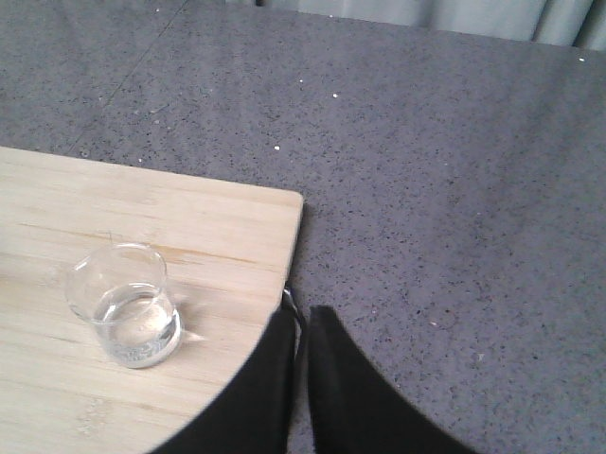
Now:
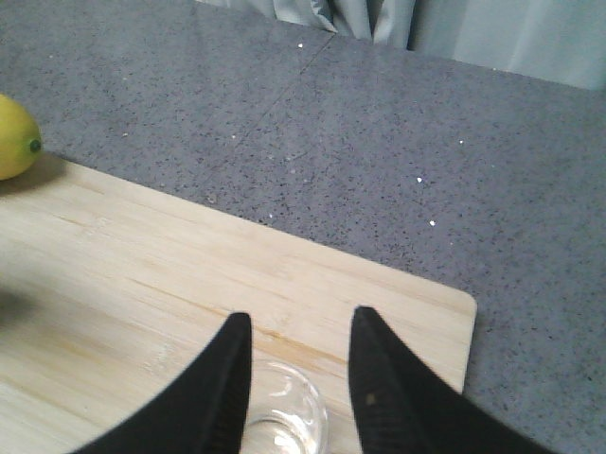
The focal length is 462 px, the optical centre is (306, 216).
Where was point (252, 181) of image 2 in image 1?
[120, 134]
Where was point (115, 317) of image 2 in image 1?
[8, 253]
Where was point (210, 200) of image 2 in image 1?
[84, 154]
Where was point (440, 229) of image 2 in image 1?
[283, 151]
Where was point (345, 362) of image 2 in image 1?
[204, 253]
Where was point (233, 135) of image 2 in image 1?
[99, 97]
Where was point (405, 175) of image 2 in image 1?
[255, 113]
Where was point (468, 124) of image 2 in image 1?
[307, 65]
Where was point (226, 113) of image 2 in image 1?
[91, 78]
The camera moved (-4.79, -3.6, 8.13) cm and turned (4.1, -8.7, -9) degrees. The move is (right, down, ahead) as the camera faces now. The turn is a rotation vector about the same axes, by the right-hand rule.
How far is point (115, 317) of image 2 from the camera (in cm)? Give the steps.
In image 1: (8, 253)
Lens distortion: small
Corrected for the turn = (8, 253) rotated by (-4.1, 8.7, 9) degrees = (93, 244)
Parallax in y = 244 - 317 = -73 px
Pixels from centre = 244 - 216 = 28 px
Depth = (focal length * move down - pixels from centre * move ahead) / parallax = (462 * (-3.6) - 28 * 8.13) / (-73) = (-1663.2 - 227.64) / (-73) = -1890.84 / (-73) = 25.9 cm
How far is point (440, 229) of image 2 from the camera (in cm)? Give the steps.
In image 1: (283, 151)
Lens distortion: small
Corrected for the turn = (283, 151) rotated by (-4.1, 8.7, 9) degrees = (361, 187)
Parallax in x = 361 - 440 = -79 px
Pixels from centre = 361 - 306 = 55 px
Depth = (focal length * move right - pixels from centre * move ahead) / parallax = (462 * (-4.79) - 55 * 8.13) / (-79) = (-2212.98 - 447.15) / (-79) = -2660.13 / (-79) = 33.7 cm
